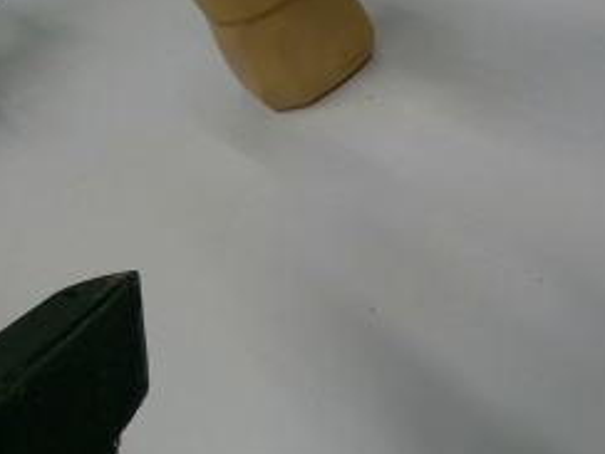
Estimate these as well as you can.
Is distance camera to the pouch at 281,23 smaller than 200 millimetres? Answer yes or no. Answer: No.
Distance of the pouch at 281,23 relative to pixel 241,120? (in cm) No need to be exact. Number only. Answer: 7
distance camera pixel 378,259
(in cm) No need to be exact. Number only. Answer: 23
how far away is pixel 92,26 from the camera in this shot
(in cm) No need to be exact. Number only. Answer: 46
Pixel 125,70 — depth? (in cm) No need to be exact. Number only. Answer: 39
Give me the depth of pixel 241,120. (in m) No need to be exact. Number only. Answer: 0.31
